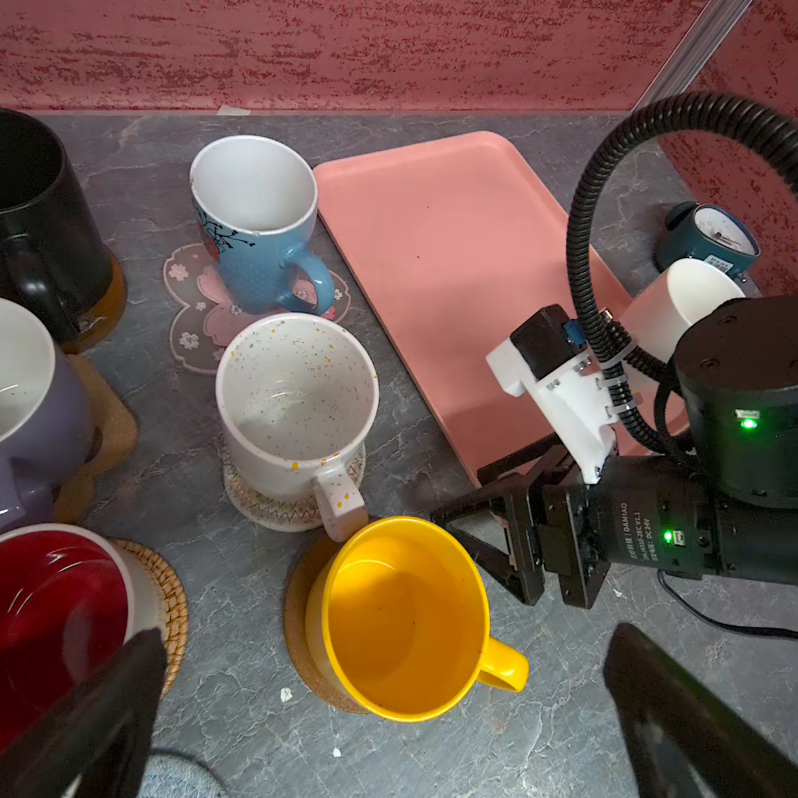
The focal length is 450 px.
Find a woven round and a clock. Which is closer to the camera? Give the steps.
Woven round: pixel (175, 596), depth ≈ 28.0 cm
Clock: pixel (707, 237), depth ≈ 47.7 cm
Depths: 28.0 < 47.7
Closer: woven round
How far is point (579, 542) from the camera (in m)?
0.233
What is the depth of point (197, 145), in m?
0.440
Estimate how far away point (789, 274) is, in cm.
59.2
